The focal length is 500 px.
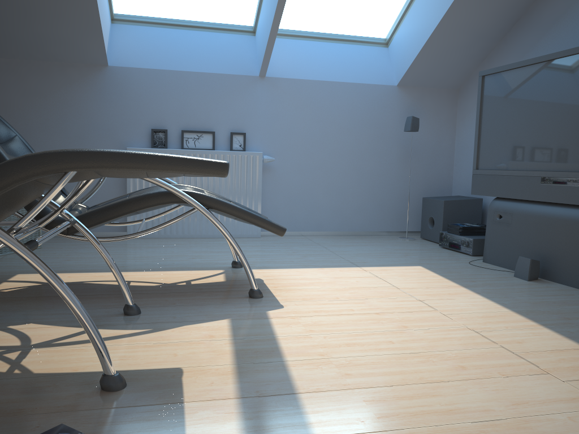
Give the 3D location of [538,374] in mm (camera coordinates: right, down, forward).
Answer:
(842, 536, 1700)

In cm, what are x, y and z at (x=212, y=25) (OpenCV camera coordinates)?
(-74, -183, 478)

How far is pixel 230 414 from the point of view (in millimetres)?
1372

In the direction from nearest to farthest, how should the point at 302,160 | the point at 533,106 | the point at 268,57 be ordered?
the point at 533,106, the point at 268,57, the point at 302,160

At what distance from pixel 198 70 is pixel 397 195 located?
2291 mm

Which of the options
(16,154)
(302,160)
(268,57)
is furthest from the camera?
(302,160)

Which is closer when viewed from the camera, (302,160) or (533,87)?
(533,87)

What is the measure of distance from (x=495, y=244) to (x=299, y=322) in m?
2.08

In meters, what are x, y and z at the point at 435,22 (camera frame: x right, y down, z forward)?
(1.24, -1.65, 4.25)

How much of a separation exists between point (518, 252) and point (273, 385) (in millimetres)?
2495

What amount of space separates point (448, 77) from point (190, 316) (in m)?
3.81

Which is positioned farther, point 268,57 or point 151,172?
point 268,57

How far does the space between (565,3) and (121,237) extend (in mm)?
3587

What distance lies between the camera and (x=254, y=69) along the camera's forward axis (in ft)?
15.4

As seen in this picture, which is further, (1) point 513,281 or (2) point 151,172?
(1) point 513,281

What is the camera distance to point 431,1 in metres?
4.32

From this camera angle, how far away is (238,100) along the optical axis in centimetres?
465

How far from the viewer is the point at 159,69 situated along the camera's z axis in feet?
14.6

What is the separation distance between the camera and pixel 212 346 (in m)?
1.88

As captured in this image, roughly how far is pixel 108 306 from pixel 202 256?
1.33 meters

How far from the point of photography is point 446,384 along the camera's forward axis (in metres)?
1.60

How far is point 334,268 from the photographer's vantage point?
3.39 metres

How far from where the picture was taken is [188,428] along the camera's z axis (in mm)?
1293
